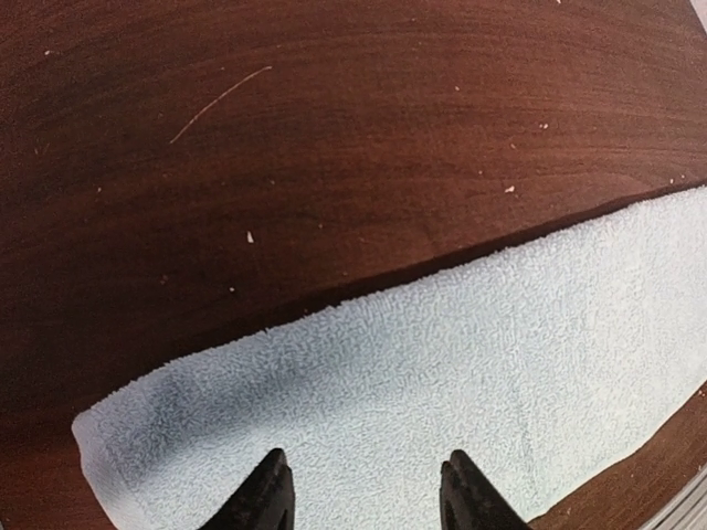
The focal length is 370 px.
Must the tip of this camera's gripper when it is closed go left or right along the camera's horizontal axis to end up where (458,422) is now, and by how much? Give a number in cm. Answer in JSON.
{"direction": "right", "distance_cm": 4.2}

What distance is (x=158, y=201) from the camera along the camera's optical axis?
134 mm

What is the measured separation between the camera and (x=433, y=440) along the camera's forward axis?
154mm

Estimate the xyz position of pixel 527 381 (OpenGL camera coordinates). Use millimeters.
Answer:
(80, -51, -164)

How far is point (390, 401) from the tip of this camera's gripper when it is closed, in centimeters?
5.7

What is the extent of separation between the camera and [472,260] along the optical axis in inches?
6.41

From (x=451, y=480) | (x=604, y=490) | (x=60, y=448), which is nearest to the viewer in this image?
(x=451, y=480)

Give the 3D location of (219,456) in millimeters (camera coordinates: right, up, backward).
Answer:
(-58, -73, -132)

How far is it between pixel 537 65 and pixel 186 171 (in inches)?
7.61

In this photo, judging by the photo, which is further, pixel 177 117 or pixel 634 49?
pixel 634 49

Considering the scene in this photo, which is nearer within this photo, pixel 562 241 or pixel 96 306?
pixel 96 306

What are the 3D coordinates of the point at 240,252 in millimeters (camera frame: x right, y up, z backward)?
(-48, 9, -142)

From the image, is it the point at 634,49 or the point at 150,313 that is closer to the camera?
the point at 150,313

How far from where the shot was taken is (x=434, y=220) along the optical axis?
0.522 ft

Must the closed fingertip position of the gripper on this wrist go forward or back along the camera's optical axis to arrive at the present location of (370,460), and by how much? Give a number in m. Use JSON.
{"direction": "forward", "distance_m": 0.054}

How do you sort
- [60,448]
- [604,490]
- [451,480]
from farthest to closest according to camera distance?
[604,490] → [60,448] → [451,480]

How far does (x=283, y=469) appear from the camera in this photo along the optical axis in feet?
0.279

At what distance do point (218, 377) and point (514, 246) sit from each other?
14.3 centimetres

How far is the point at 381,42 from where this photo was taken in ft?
0.507

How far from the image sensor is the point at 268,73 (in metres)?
0.144

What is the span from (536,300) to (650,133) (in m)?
0.169

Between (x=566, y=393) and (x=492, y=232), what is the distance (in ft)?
0.313

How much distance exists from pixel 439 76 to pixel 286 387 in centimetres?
15.7

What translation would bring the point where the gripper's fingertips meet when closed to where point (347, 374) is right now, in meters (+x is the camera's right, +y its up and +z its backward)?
(-0.007, 0.014, -0.052)

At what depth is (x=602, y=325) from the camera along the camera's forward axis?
0.176 m

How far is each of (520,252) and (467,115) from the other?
0.231 feet

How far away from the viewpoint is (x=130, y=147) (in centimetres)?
13.1
